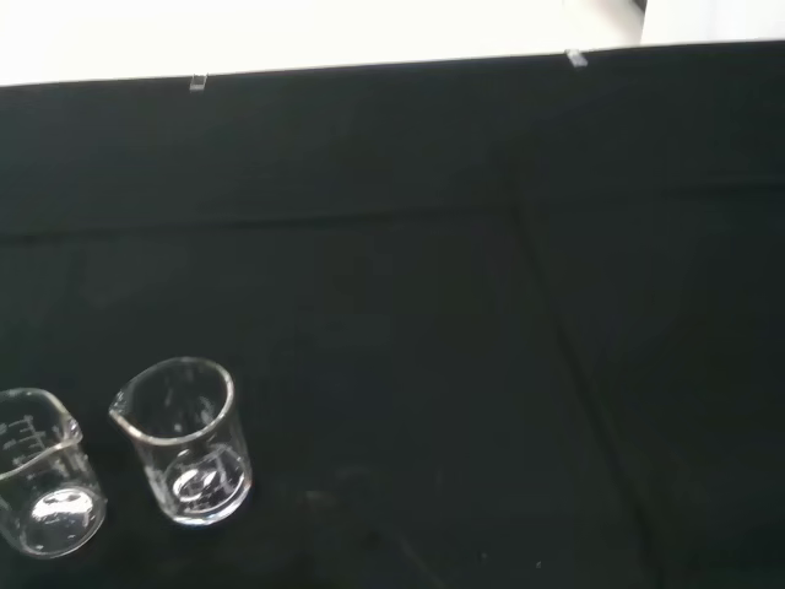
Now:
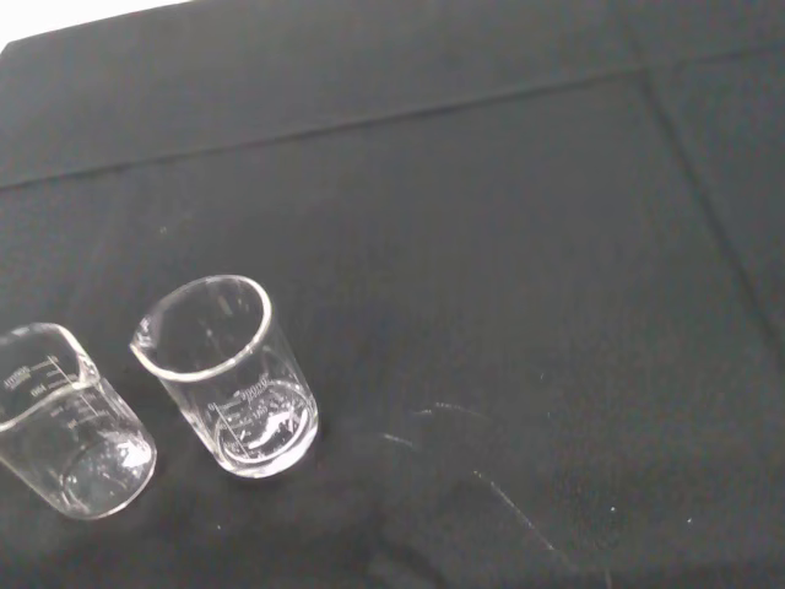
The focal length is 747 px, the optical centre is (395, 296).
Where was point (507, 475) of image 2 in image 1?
[405, 527]
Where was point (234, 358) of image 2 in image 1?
[202, 430]
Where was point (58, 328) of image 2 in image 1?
[44, 393]
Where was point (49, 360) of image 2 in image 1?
[25, 418]
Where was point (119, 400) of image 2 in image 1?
[83, 456]
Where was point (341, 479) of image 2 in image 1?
[271, 528]
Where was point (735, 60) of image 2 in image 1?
[584, 205]
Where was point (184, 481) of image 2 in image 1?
[132, 527]
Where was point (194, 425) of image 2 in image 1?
[154, 480]
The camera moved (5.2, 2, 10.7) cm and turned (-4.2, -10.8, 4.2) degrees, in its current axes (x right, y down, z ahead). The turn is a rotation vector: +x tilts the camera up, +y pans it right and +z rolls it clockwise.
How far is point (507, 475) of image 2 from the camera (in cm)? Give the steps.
Same point in image 1: (405, 527)
Lens distortion: small
Without the rotation = (405, 527) rotated by (4.2, 10.8, -4.2) degrees = (561, 466)
Disparity in x = 561 - 507 = 54 px
Pixels from centre = 561 - 395 = 166 px
Depth = (focal length * move right - pixels from centre * move ahead) / disparity = (747 * 5.2 - 166 * 10.7) / 54 = (3884.4 - 1776.2) / 54 = 2108.2 / 54 = 39.0 cm
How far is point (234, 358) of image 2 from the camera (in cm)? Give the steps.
Same point in image 1: (202, 430)
Lens distortion: small
Without the rotation = (202, 430) rotated by (4.2, 10.8, -4.2) degrees = (356, 379)
Disparity in x = 356 - 234 = 122 px
Pixels from centre = 356 - 395 = -39 px
Depth = (focal length * move right - pixels from centre * move ahead) / disparity = (747 * 5.2 - (-39) * 10.7) / 122 = (3884.4 - (-417.3)) / 122 = 4301.7 / 122 = 35.3 cm
